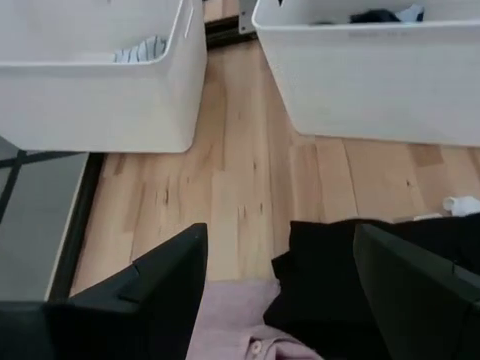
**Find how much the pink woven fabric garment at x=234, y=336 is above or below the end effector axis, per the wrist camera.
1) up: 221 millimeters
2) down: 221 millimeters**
2)

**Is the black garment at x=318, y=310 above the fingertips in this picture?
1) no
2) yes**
1)

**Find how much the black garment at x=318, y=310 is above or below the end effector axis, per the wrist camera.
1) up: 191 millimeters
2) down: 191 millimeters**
2)

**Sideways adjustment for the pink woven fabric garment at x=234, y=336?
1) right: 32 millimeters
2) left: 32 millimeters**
2)

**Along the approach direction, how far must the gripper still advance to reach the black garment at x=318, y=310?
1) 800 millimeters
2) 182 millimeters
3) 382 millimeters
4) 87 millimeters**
2)

